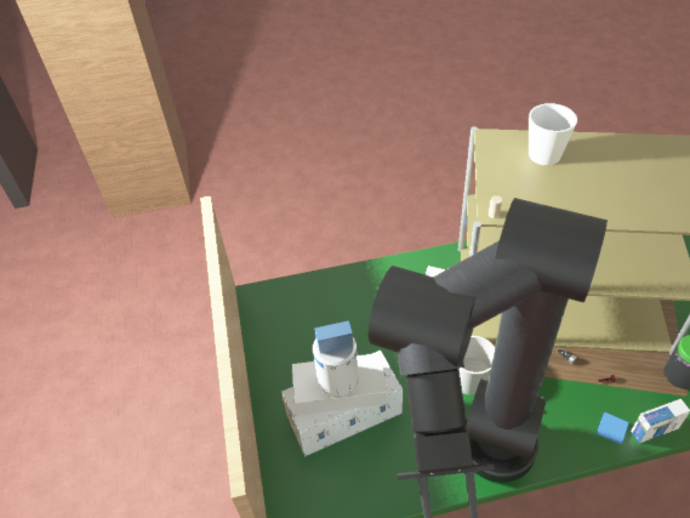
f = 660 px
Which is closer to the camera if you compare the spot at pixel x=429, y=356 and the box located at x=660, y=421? The spot at pixel x=429, y=356.
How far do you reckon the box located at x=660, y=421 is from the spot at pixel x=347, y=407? 1.9 feet.
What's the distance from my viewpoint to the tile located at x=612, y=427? 4.1 feet.
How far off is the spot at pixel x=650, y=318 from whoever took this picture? 4.7 feet.
